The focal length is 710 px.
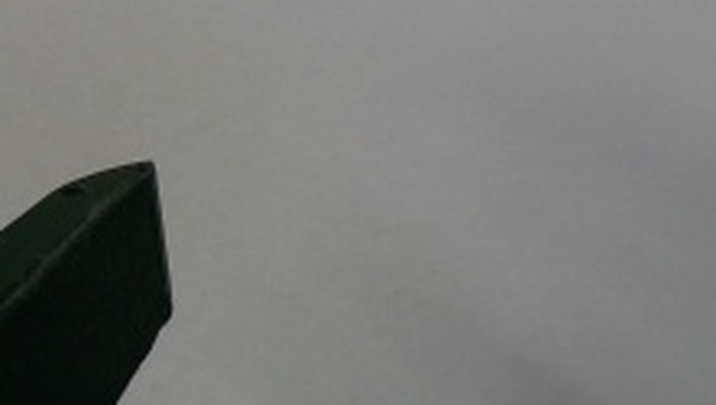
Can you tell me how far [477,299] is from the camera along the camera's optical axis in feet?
0.541

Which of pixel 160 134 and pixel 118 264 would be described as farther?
pixel 160 134

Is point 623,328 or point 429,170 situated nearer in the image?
point 623,328

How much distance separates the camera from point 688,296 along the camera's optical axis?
0.156m

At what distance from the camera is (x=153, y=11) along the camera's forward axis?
0.821 ft

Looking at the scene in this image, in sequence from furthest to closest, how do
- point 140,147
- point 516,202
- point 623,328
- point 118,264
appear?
point 140,147
point 516,202
point 623,328
point 118,264

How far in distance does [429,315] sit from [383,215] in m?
0.031

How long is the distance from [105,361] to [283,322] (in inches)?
3.42

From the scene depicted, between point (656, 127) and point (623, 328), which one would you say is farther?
point (656, 127)

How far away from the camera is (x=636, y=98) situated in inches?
7.59

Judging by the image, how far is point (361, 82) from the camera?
213mm

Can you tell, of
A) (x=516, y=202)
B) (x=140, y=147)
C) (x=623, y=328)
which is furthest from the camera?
(x=140, y=147)

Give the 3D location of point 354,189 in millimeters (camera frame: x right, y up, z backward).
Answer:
(0, 4, -190)

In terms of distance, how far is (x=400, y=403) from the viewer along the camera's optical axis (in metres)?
0.154

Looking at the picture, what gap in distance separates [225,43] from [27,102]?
64mm

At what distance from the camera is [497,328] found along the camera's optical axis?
6.29 inches

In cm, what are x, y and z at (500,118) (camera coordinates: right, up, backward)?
(4.1, 2.4, -19.7)

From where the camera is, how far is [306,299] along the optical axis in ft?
0.567

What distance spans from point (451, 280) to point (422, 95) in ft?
0.205

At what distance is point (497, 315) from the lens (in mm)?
162

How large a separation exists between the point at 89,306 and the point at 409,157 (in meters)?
0.123

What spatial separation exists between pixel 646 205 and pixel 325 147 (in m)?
0.088

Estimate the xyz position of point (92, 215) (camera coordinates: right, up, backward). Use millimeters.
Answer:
(-29, -1, -82)
